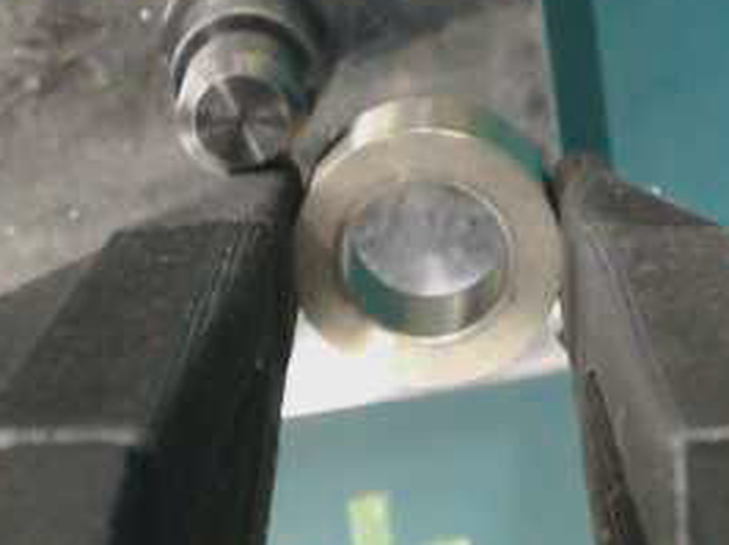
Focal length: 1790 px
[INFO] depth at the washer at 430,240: 220 mm
